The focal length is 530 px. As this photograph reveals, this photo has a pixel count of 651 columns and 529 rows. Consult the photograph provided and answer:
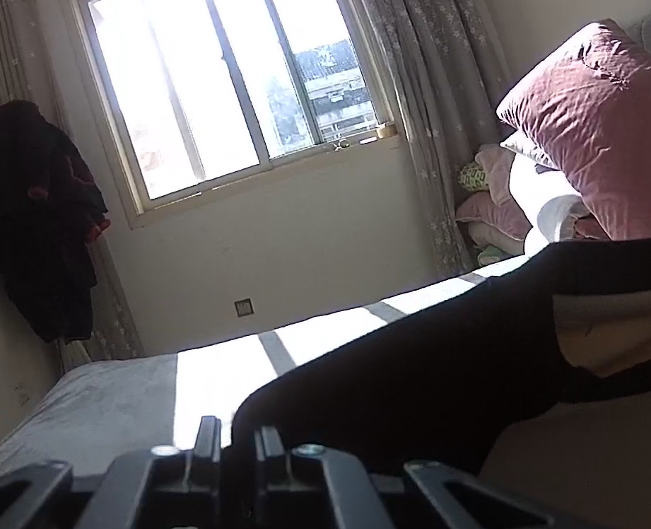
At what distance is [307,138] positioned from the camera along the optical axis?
268.3cm

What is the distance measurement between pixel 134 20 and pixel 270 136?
0.982 m

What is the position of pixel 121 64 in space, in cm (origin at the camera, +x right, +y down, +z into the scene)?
(-104.3, -108.8, 253.3)

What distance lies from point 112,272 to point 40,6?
154.8 cm

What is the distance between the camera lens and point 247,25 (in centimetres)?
255.7

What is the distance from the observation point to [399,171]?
2.569 meters

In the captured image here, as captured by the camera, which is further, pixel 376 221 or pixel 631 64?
pixel 376 221

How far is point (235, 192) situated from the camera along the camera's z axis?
2.573 meters

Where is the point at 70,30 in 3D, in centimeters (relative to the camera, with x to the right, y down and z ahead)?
(-129.1, -127.4, 237.3)

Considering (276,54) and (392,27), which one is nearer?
(392,27)

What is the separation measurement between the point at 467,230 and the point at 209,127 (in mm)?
1383

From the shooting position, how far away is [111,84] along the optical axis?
253.3cm

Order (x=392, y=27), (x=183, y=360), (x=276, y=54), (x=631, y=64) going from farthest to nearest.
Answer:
(x=276, y=54) > (x=392, y=27) > (x=183, y=360) > (x=631, y=64)

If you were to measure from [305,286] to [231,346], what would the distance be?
3.602 ft

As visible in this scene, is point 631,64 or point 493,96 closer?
point 631,64

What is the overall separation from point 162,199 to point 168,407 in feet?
5.328

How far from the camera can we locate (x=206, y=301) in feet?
8.660

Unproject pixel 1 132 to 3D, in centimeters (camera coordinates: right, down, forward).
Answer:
(-154.3, -67.9, 217.4)

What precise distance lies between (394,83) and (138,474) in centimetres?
244.8

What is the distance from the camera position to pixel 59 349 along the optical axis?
7.987ft

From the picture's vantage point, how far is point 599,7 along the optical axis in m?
1.529

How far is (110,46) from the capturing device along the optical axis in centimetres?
251.0

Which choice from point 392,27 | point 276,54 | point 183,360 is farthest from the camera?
point 276,54
